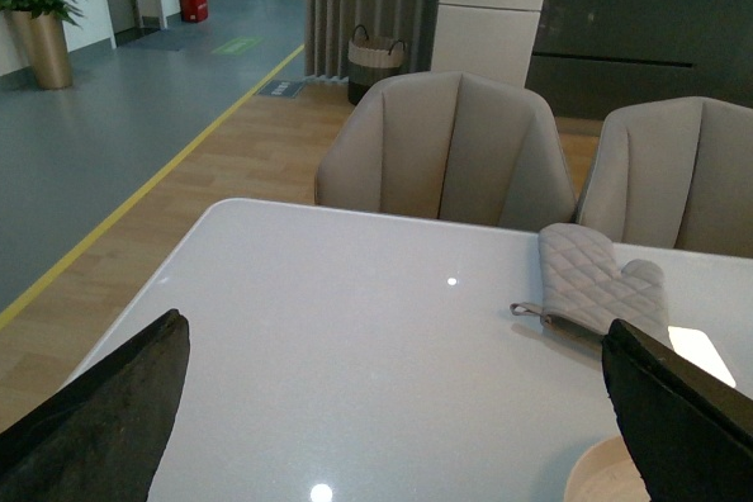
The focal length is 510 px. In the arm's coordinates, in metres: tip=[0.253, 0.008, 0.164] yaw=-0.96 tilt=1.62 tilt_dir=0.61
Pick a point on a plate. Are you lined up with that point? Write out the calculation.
Plate: pixel (605, 489)
Where the gripper would land if lowered vertically: below the image
Gap right in the image ≈ 0.221 m
Gap up in the image ≈ 0.192 m
Image right, in the arm's axes = (cos(yaw), sin(yaw)) = (cos(-0.96), sin(-0.96)) = (0.574, -0.819)
Image up, in the arm's axes = (-sin(yaw), cos(yaw)) = (0.819, 0.574)
Move = gap right × image right + gap up × image up = 0.221 × (0.574, -0.819) + 0.192 × (0.819, 0.574) = (0.284, -0.071) m
Target = tip + move = (0.253, 0.008) + (0.284, -0.071) = (0.537, -0.063) m
Length of the move = √(0.284² + (-0.071)²) = 0.293 m
Lined up (within 0.02 m)? 0.293 ≥ 0.02, so no
